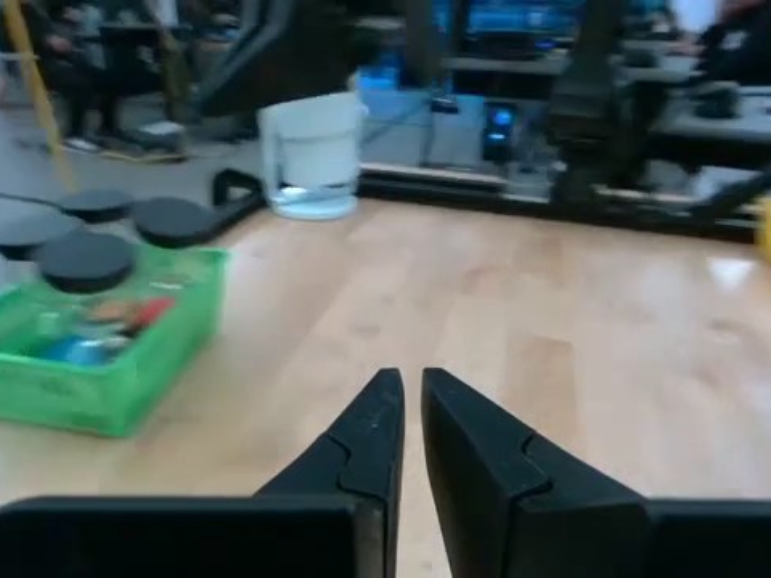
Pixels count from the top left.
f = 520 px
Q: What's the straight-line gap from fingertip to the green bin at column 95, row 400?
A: 21.4 cm
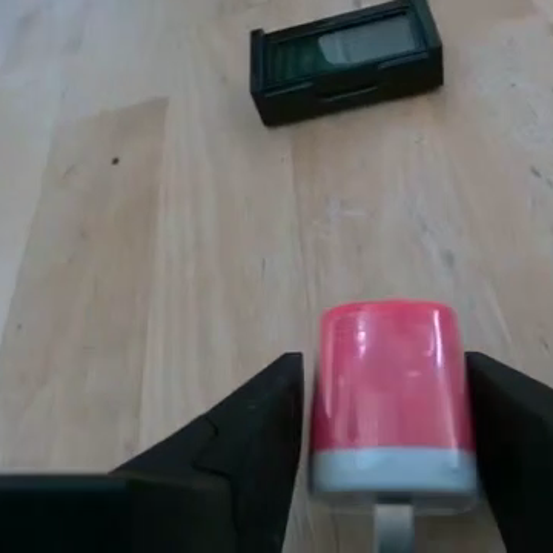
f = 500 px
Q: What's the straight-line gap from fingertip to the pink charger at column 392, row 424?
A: 2.9 cm
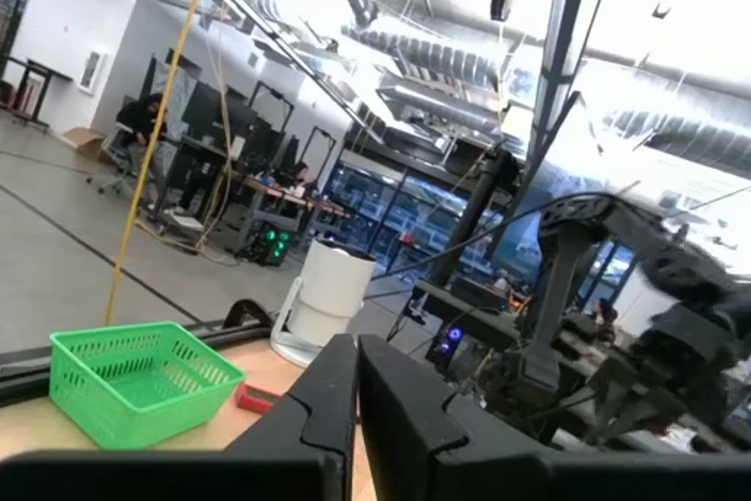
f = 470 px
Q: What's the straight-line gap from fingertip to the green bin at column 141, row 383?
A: 41.1 cm
